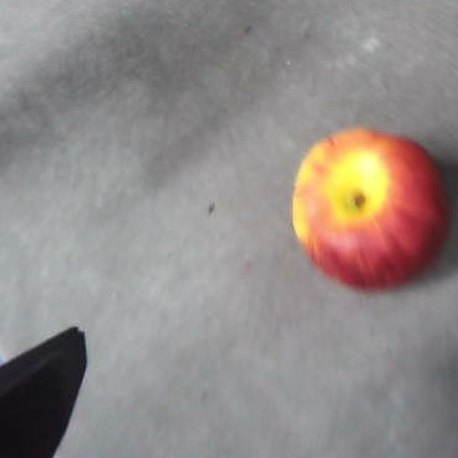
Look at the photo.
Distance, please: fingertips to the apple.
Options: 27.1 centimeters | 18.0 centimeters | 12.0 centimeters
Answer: 12.0 centimeters
